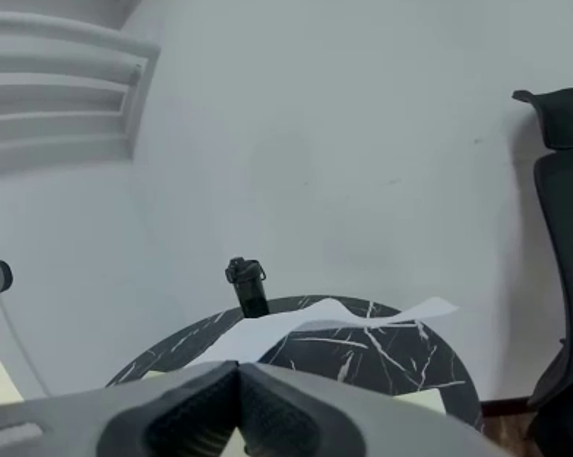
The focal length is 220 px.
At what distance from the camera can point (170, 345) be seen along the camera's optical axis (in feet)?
1.858

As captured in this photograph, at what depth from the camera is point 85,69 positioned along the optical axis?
76.5 centimetres

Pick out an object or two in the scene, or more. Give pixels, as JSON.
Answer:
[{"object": "white paper", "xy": [347, 319]}]

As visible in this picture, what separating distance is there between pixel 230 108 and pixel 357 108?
495mm

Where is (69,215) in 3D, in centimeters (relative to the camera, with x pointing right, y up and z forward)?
(-112.0, 10.6, 81.6)

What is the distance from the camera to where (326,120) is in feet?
2.398

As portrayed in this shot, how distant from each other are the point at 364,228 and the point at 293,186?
0.291 m

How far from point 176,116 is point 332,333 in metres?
1.161

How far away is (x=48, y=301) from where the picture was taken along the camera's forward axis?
24.69 inches

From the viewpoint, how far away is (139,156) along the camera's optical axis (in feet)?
3.834

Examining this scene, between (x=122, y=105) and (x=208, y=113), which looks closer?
(x=208, y=113)

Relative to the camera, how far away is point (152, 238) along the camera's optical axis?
4.052ft

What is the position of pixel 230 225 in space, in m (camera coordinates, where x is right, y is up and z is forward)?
(-0.251, 0.016, 0.977)

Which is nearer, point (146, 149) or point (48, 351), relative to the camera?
point (48, 351)

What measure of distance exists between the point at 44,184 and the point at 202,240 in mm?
927

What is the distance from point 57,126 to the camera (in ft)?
2.650

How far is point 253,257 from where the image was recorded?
3.143ft

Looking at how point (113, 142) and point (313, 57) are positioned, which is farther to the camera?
point (113, 142)
